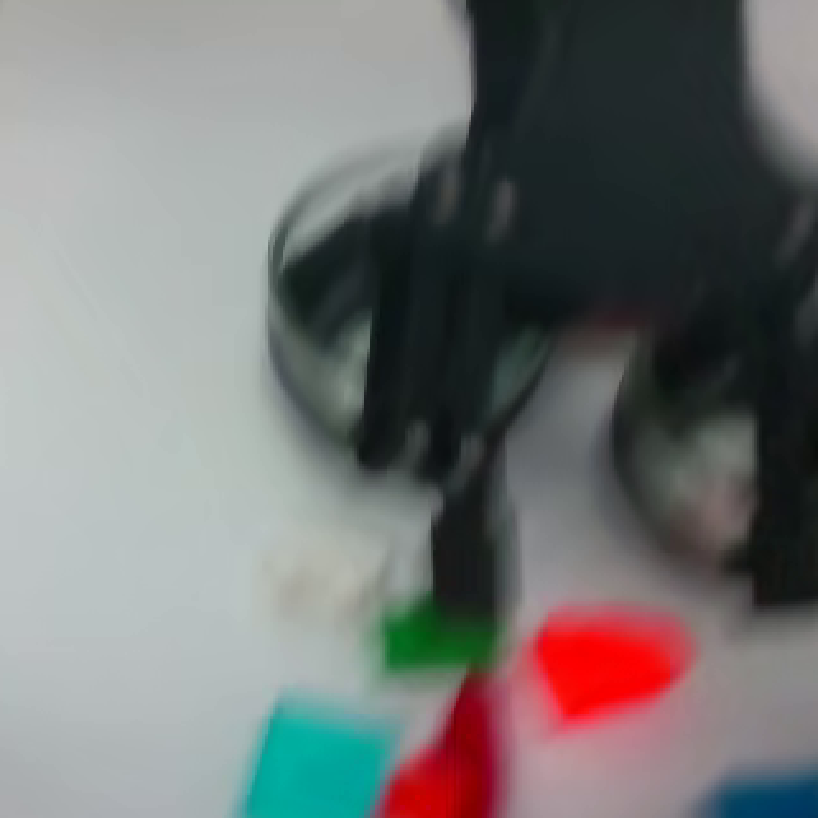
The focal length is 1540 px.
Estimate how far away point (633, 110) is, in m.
0.292
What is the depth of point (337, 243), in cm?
38.4
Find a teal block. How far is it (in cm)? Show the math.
Position in the image: (324, 758)
Opposite edges: (257, 759), (380, 794)
Apparent size = √((380 − 257)² + (794 − 759)²) = 128 px
Actual size ≈ 2.9 cm
Distance = focal length × actual size ÷ apparent size = 1540 × 2.9 ÷ 128 = 34.9 cm
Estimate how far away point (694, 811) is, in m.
0.355
